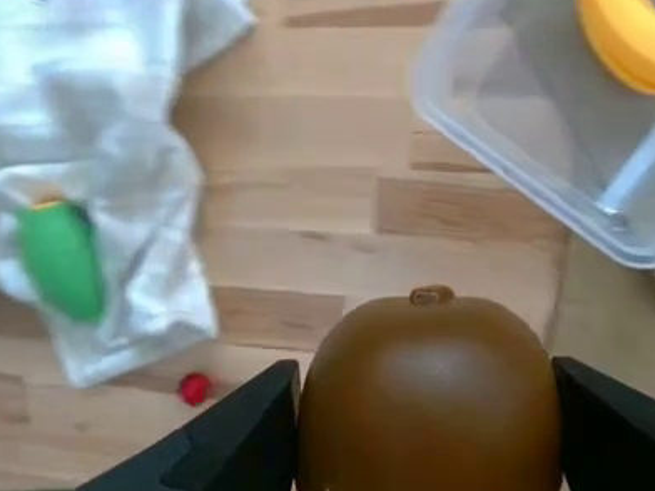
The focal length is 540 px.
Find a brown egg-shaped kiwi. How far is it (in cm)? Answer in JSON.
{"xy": [430, 403], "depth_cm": 8.3}
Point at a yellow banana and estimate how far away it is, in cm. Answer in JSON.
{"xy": [649, 55], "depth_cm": 29.3}
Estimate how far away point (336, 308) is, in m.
0.385
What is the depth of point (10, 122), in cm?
36.0
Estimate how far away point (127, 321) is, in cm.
39.9
